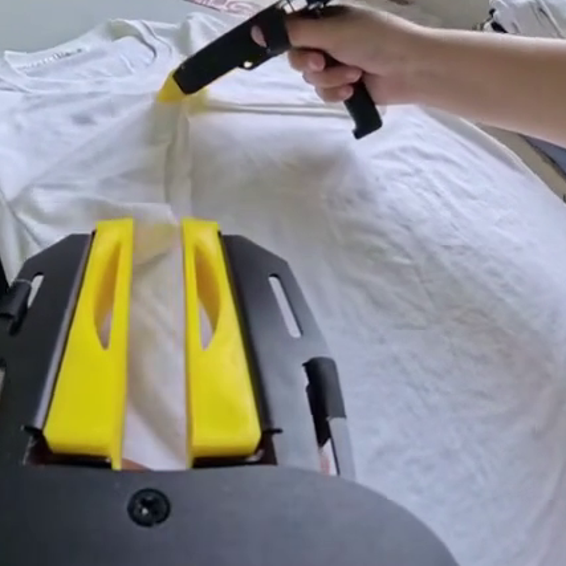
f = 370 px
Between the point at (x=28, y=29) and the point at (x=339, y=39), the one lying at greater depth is the point at (x=28, y=29).
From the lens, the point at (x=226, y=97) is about 0.401 m away.
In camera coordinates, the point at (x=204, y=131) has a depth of 0.359 m.
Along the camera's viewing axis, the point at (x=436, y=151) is 0.462 m out.
